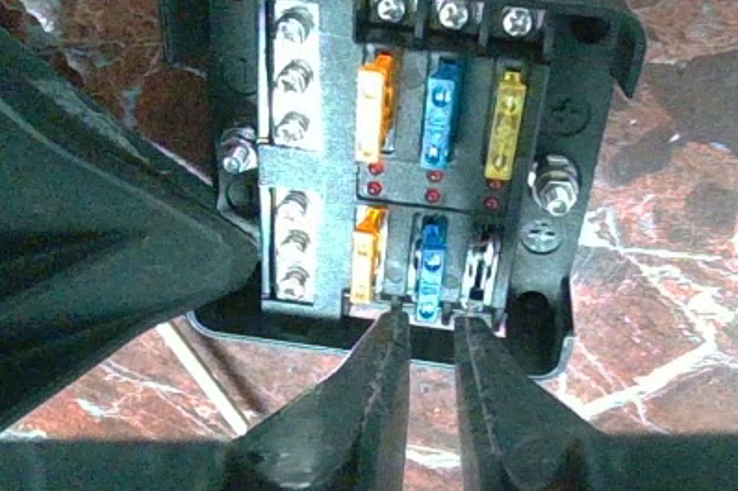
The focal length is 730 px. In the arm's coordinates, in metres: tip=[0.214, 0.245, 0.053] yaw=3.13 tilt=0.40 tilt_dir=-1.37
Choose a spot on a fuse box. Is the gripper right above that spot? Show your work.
Fuse box: pixel (395, 186)
Where the gripper would land: (417, 290)
Error right in the image ≈ -0.004 m
Error up in the image ≈ 0.023 m
Image right, in the arm's axes = (cos(yaw), sin(yaw)) = (cos(3.13), sin(3.13)) = (-1.000, 0.012)
Image up, in the arm's axes = (-sin(yaw), cos(yaw)) = (-0.012, -1.000)
Move = error right * image right + error up * image up = -0.004 * (-1.000, 0.012) + 0.023 * (-0.012, -1.000) = (0.004, -0.023) m
New position = tip + move = (0.214, 0.245) + (0.004, -0.023) = (0.218, 0.222) m
Length of the move = sqrt(0.004^2 + (-0.023)^2) = 0.023 m
Lined up (within 0.02 m)? 0.023 >= 0.02, so no
